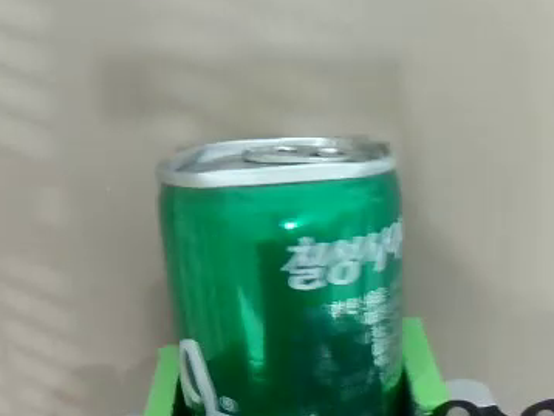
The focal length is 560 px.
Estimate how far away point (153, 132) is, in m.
0.143
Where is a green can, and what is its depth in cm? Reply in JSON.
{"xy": [283, 226], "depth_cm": 9.7}
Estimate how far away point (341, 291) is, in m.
0.101
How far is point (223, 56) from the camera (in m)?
0.140
